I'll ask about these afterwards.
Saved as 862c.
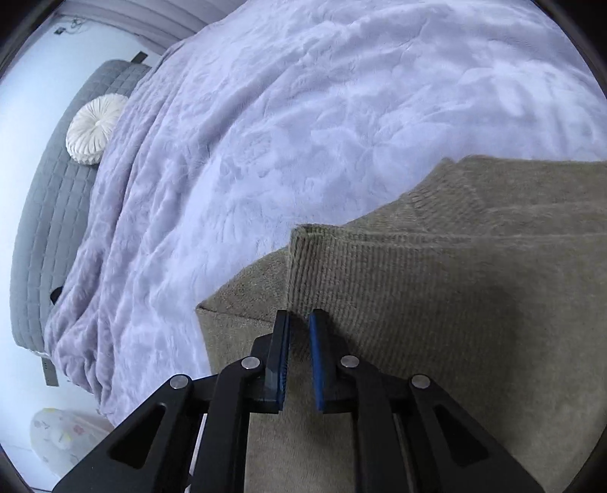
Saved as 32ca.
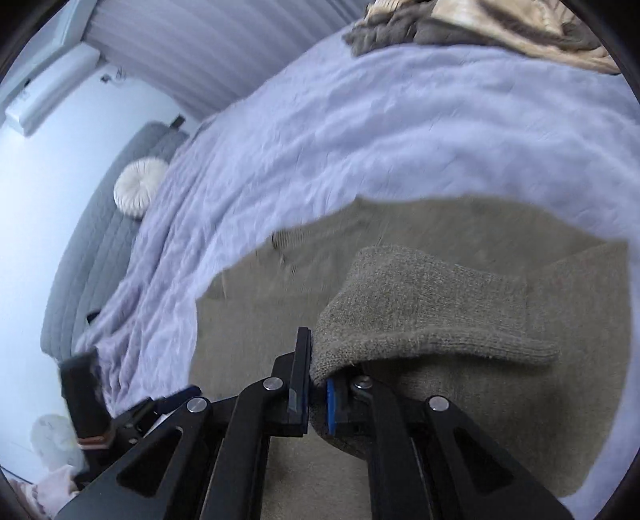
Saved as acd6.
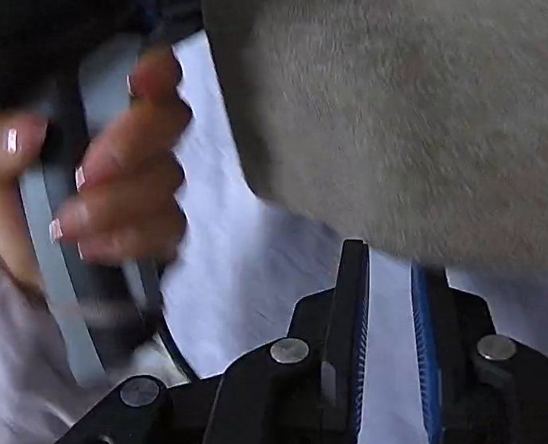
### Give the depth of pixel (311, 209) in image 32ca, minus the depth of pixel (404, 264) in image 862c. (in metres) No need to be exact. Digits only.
0.19

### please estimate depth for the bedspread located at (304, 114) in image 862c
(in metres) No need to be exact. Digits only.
0.14

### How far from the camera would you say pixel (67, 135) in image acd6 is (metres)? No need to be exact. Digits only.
0.14

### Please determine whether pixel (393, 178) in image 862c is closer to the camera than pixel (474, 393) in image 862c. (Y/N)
N.

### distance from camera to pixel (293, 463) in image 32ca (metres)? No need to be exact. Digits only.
0.17

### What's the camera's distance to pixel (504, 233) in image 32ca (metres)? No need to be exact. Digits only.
0.13

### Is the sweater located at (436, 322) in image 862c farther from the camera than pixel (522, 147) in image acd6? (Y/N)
N.

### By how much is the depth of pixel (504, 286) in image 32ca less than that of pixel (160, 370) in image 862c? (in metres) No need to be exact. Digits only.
0.13

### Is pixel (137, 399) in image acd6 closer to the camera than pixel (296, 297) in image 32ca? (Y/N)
Y.

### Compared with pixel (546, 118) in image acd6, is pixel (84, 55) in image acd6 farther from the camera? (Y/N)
Y.

